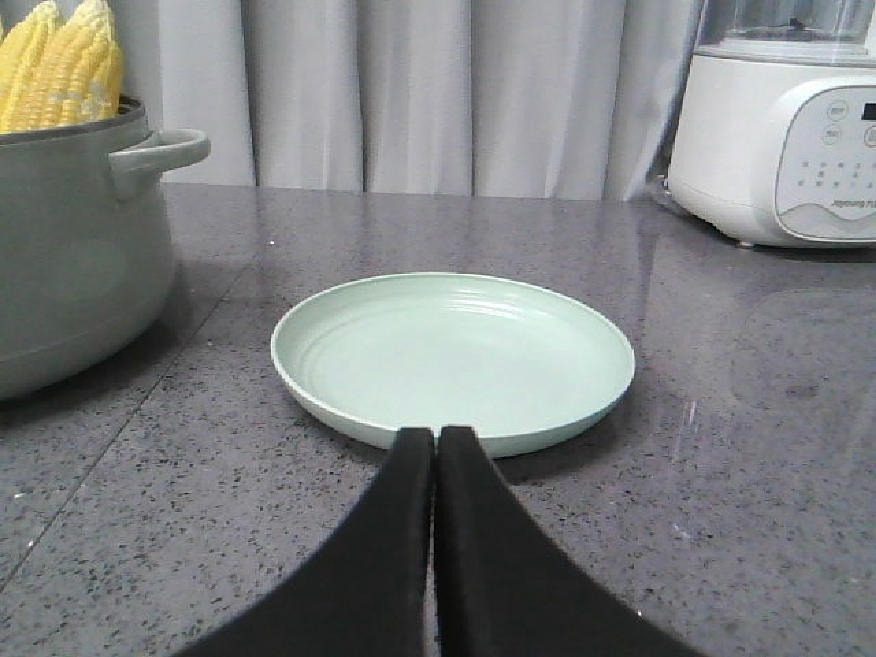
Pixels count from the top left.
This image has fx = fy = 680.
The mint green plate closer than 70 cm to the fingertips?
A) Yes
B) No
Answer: A)
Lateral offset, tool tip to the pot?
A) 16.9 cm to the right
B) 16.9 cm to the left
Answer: B)
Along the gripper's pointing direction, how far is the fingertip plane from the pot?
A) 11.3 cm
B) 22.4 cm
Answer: B)
